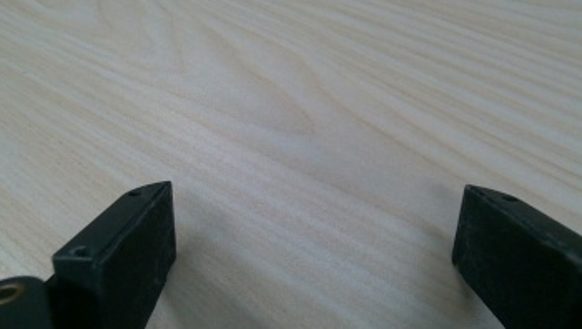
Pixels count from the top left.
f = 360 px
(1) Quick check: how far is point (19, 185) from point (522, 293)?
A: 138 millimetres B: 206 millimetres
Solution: A: 138 millimetres
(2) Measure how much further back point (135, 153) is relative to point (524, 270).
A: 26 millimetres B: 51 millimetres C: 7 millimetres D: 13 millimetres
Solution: B: 51 millimetres
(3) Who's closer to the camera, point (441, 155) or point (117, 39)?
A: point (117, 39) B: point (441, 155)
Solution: B: point (441, 155)
